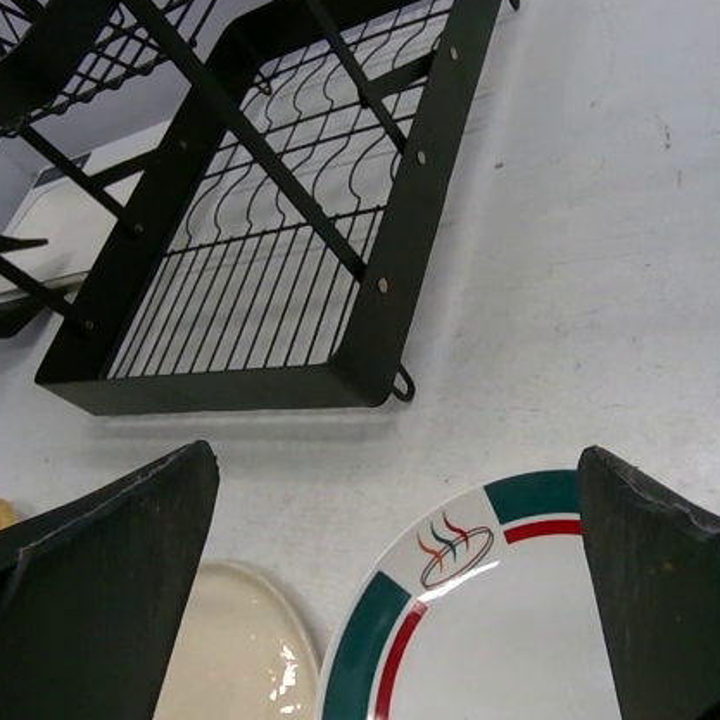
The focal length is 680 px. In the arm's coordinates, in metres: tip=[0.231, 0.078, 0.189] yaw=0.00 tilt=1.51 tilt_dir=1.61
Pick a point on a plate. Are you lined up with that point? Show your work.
Plate: pixel (467, 672)
Going straight down, the gripper lands at: (610, 647)
Offset right in the picture: about -0.063 m
Offset up in the picture: about -0.005 m
Picture right, in the arm's axes = (cos(yaw), sin(yaw)) = (cos(0.00), sin(0.00)) = (1.000, 0.000)
Picture up, in the arm's axes = (-sin(yaw), cos(yaw)) = (0.000, 1.000)
Move = offset right * picture right + offset up * picture up = -0.063 * (1.000, 0.000) + (-0.005) * (0.000, 1.000) = (-0.063, -0.005) m
New position = tip + move = (0.231, 0.078) + (-0.063, -0.005) = (0.168, 0.073) m
Length of the move = sqrt((-0.063)^2 + (-0.005)^2) = 0.063 m
Lined up (within 0.02 m)? 0.063 >= 0.02, so no
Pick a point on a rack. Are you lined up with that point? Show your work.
Rack: pixel (259, 284)
Going straight down, the gripper lands at: (610, 647)
Offset right in the picture: about -0.223 m
Offset up in the picture: about 0.287 m
Picture right, in the arm's axes = (cos(yaw), sin(yaw)) = (cos(0.00), sin(0.00)) = (1.000, 0.000)
Picture up, in the arm's axes = (-sin(yaw), cos(yaw)) = (0.000, 1.000)
Move = offset right * picture right + offset up * picture up = -0.223 * (1.000, 0.000) + 0.287 * (0.000, 1.000) = (-0.223, 0.287) m
New position = tip + move = (0.231, 0.078) + (-0.223, 0.287) = (0.008, 0.365) m
Length of the move = sqrt((-0.223)^2 + 0.287^2) = 0.363 m
Lined up (within 0.02 m)? 0.363 >= 0.02, so no
